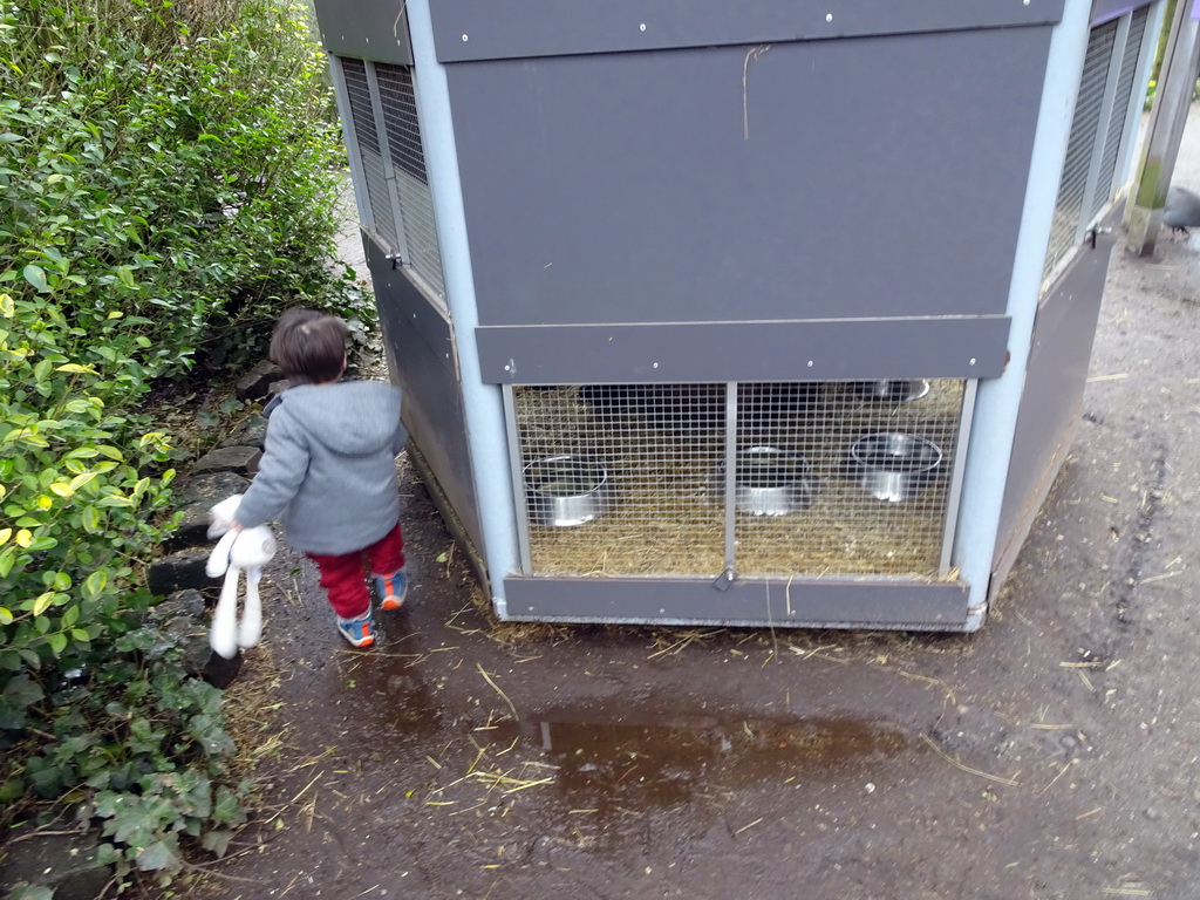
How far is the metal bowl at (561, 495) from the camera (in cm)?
343.2
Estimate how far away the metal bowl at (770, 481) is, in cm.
339.6
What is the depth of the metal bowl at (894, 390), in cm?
368.4
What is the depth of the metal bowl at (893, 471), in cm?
337.9
